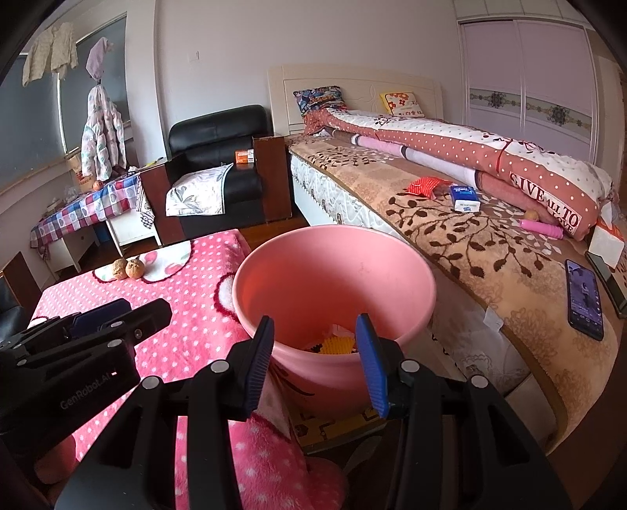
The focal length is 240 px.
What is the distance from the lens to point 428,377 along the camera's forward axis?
0.069 m

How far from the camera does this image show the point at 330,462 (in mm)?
276

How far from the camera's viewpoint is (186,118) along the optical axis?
1561 millimetres

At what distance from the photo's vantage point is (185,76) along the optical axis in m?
1.347

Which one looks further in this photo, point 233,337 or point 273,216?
point 273,216

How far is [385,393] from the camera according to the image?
68 mm

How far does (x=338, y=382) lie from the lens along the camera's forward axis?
207 millimetres

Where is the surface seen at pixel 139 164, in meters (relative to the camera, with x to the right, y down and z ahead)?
(-1.491, -0.807, 1.544)

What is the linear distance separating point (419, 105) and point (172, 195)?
7.467 ft

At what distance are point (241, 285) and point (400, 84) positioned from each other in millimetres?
2384

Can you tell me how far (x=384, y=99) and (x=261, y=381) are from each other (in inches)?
90.77

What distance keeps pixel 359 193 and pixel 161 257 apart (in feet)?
1.585

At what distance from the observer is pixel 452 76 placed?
1.797 meters

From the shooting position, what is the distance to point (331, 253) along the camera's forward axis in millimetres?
366

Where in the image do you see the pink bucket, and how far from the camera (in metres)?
(333, 275), 0.383 metres

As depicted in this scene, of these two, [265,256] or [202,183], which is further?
[202,183]

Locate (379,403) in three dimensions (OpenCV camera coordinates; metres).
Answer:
(0.022, 0.049, 0.070)
